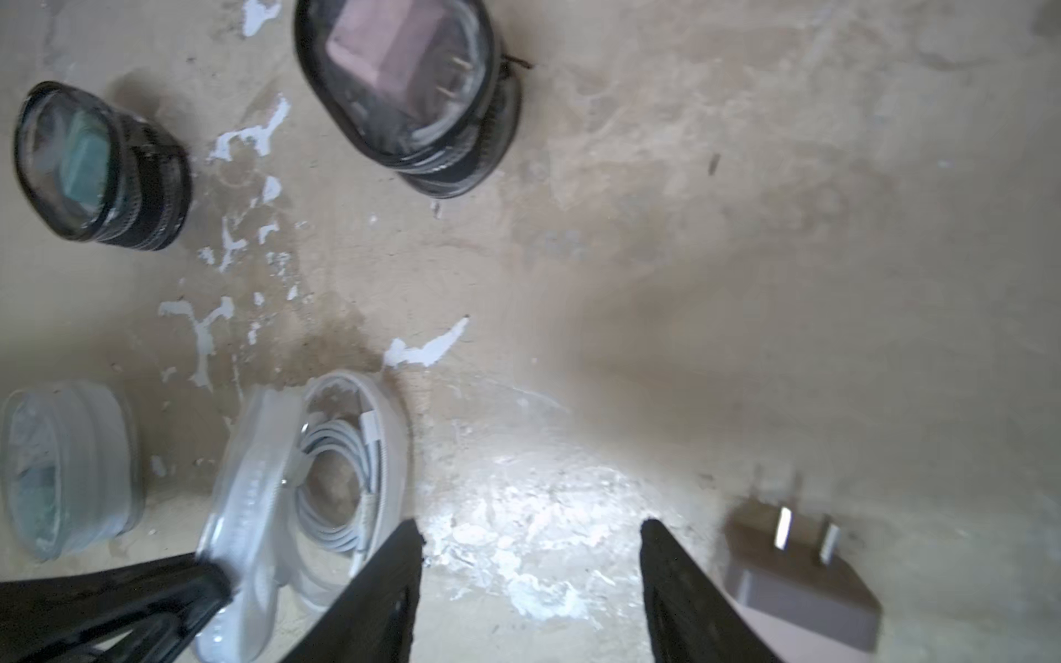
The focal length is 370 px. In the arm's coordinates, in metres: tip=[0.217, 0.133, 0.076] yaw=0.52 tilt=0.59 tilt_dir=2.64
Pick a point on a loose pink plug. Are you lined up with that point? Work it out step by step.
Loose pink plug: pixel (804, 586)
Where the gripper would land: (583, 462)
Gap right in the image: about 0.073 m
Gap up in the image: about -0.021 m
Image right, in the arm's axes = (cos(yaw), sin(yaw)) = (cos(0.52), sin(0.52)) = (0.868, 0.497)
Image up, in the arm's axes = (-sin(yaw), cos(yaw)) = (-0.497, 0.868)
Move = gap right * image right + gap up * image up = 0.073 * (0.868, 0.497) + (-0.021) * (-0.497, 0.868) = (0.074, 0.018) m
Goal = tip + move = (0.217, 0.133) + (0.074, 0.018) = (0.291, 0.151) m
Distance to move = sqrt(0.074^2 + 0.018^2) = 0.076 m
Lined up (within 0.02 m)? 0.076 >= 0.02, so no
